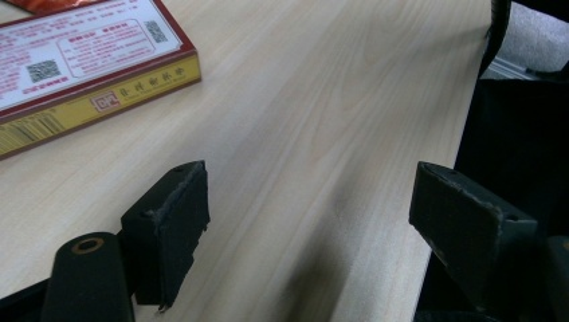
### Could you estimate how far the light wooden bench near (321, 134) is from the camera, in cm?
16 centimetres

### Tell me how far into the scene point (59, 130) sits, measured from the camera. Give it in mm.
138 millimetres

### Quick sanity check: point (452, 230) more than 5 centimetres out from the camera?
yes

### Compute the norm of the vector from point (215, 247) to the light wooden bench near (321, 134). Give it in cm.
8 centimetres

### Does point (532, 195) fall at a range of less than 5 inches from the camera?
no

